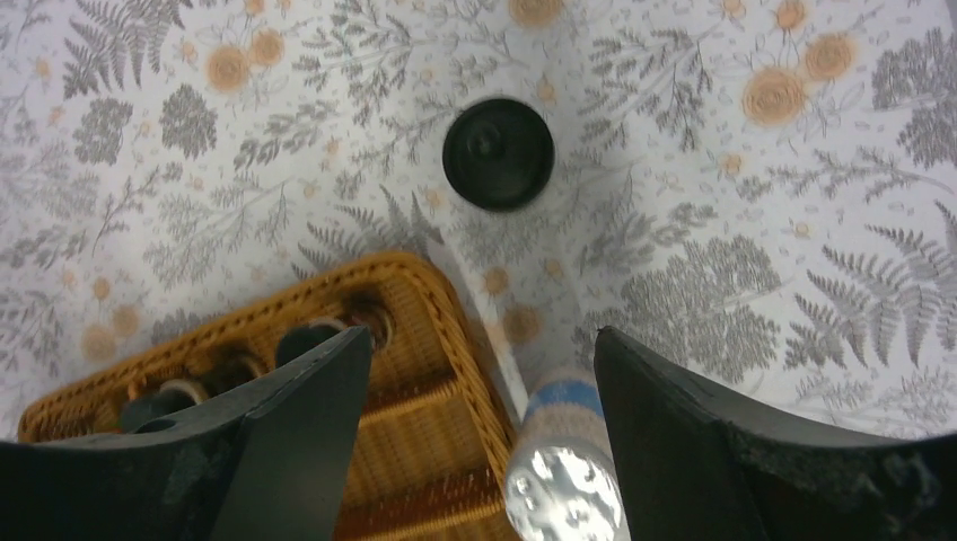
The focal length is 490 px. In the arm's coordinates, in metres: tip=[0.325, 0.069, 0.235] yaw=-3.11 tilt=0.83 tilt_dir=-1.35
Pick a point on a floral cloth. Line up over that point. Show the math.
Floral cloth: pixel (224, 126)
Where the gripper would land: (546, 280)
Error right in the picture ≈ -0.274 m
Error up in the picture ≈ 0.131 m
Picture right, in the arm's axes = (cos(yaw), sin(yaw)) = (cos(-3.11), sin(-3.11)) = (-1.000, -0.032)
Picture up, in the arm's axes = (-sin(yaw), cos(yaw)) = (0.032, -1.000)
Move = error right * picture right + error up * picture up = -0.274 * (-1.000, -0.032) + 0.131 * (0.032, -1.000) = (0.278, -0.122) m
Target = tip + move = (0.325, 0.069) + (0.278, -0.122) = (0.603, -0.053) m
Length of the move = sqrt(0.278^2 + (-0.122)^2) = 0.304 m
Lined up to begin with (within 0.02 m)? 0.304 >= 0.02, so no
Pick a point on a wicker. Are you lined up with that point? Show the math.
Wicker: pixel (433, 442)
Where the gripper would land: (546, 280)
Error right in the picture ≈ -0.089 m
Error up in the picture ≈ -0.132 m
Picture right, in the arm's axes = (cos(yaw), sin(yaw)) = (cos(-3.11), sin(-3.11)) = (-1.000, -0.032)
Picture up, in the arm's axes = (-sin(yaw), cos(yaw)) = (0.032, -1.000)
Move = error right * picture right + error up * picture up = -0.089 * (-1.000, -0.032) + (-0.132) * (0.032, -1.000) = (0.085, 0.135) m
Target = tip + move = (0.325, 0.069) + (0.085, 0.135) = (0.410, 0.204) m
Length of the move = sqrt(0.085^2 + 0.135^2) = 0.160 m
Lined up (within 0.02 m)? 0.160 >= 0.02, so no
